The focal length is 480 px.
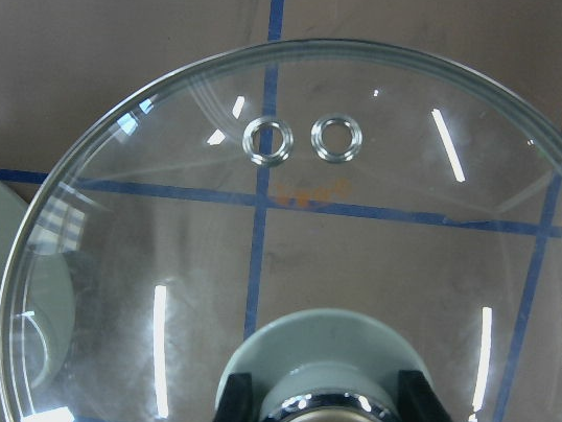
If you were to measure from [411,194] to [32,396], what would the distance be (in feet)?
0.988

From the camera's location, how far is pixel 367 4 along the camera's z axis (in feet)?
1.200

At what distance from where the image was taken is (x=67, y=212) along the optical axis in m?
0.184

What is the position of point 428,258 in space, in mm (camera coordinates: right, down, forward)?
(125, 40, 404)

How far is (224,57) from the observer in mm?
176

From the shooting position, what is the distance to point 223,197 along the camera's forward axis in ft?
1.227

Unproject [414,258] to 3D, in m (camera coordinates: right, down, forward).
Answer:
(0.113, 0.041, 0.408)

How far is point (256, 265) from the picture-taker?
1.361ft

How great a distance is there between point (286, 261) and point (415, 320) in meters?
0.121

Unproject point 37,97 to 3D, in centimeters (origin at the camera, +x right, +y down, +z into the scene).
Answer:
(-19.9, -9.3, 39.9)

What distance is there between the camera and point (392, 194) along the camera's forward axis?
395 millimetres

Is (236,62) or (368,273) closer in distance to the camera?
(236,62)

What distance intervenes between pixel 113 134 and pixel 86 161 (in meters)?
0.014

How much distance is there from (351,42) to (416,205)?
25.2cm

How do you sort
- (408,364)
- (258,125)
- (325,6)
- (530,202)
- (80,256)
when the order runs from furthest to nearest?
(325,6) > (530,202) > (258,125) > (80,256) > (408,364)

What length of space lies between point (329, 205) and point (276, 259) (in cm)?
6.6

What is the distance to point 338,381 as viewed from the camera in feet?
0.431

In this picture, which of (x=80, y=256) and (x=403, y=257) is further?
(x=403, y=257)

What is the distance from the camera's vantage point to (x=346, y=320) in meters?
0.148

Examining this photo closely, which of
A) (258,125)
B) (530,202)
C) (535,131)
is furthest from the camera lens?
(530,202)

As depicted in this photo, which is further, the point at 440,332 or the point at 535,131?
the point at 440,332

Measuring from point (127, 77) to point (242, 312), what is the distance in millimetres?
209

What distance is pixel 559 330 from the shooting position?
0.377m
